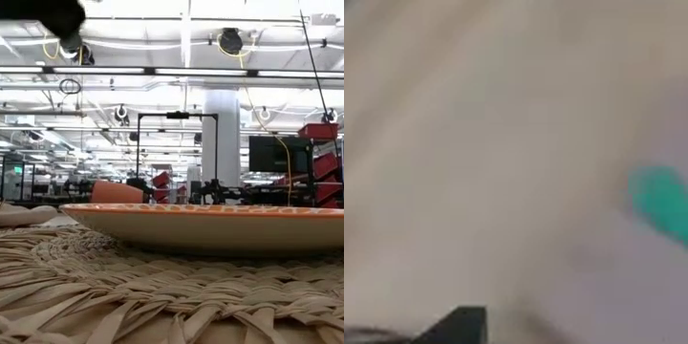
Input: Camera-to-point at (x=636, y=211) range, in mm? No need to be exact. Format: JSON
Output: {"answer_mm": 273}
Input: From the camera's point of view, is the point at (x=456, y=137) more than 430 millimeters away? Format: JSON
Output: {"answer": false}
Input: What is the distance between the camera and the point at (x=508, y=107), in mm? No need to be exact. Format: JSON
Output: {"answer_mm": 300}
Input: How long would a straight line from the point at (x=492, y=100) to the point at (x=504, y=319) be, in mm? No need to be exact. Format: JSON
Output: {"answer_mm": 90}
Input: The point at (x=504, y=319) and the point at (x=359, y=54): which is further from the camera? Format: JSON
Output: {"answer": "point at (x=359, y=54)"}
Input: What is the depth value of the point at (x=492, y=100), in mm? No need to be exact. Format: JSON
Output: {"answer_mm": 301}
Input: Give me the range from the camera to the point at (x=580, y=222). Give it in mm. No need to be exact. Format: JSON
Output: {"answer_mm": 275}
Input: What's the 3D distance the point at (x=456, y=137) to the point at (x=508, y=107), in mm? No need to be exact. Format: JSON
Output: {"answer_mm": 25}
